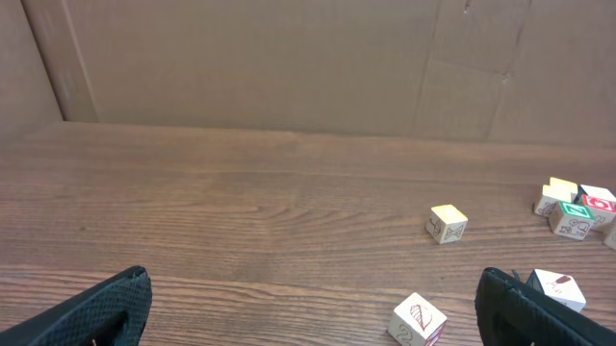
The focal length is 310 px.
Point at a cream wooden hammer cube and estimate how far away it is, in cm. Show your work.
Location: (448, 221)
Opposite edges: (431, 209), (460, 238)
Span in the image = √((460 - 431)² + (238 - 209)²) = 41 px
Real span ≈ 4.7 cm
Depth = focal length × real span / span in the image = 310 × 4.7 / 41 = 35.5 cm
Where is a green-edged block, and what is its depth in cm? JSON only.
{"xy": [578, 210], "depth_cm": 36.1}
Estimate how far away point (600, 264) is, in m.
0.329
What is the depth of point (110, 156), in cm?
51.8
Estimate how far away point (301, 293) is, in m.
0.292
